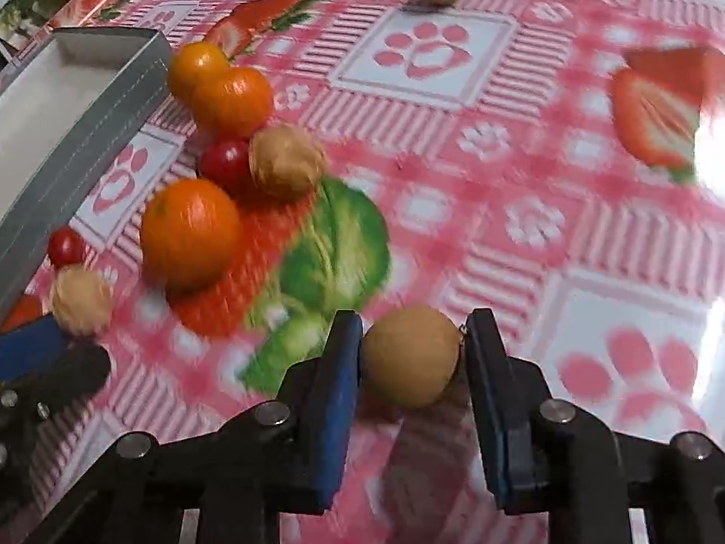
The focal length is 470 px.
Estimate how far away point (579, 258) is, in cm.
13.7
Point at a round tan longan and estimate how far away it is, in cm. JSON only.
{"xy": [412, 358], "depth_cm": 10.5}
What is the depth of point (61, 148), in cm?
18.6
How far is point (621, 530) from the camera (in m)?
0.05
